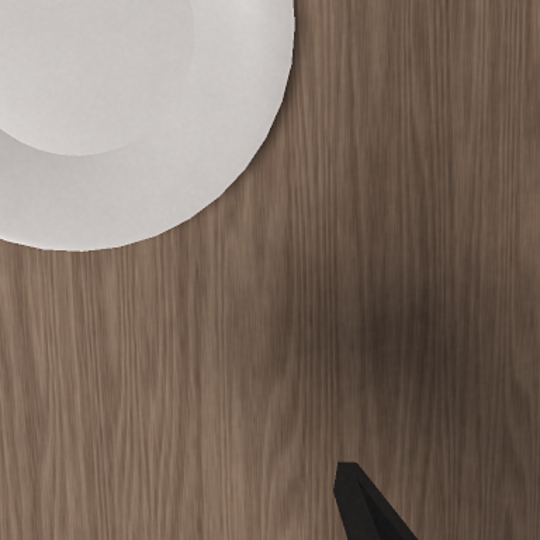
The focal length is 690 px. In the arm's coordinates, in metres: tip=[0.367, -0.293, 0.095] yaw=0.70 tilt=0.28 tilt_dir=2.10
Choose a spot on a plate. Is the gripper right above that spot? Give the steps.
Plate: at (69, 107)
Spot straight below the gripper: (137, 302)
Error right in the image ≈ -0.025 m
Error up in the image ≈ 0.072 m
Image right, in the arm's axes = (cos(yaw), sin(yaw)) = (cos(0.70), sin(0.70)) = (0.765, 0.644)
Image up, in the arm's axes = (-sin(yaw), cos(yaw)) = (-0.644, 0.765)
Move = error right × image right + error up × image up = -0.025 × (0.765, 0.644) + 0.072 × (-0.644, 0.765) = (-0.065, 0.039) m
Goal = tip + move = (0.367, -0.293) + (-0.065, 0.039) = (0.302, -0.254) m
Length of the move = √((-0.065)² + 0.039²) = 0.076 m
Lined up (within 0.02 m)? 0.076 ≥ 0.02, so no
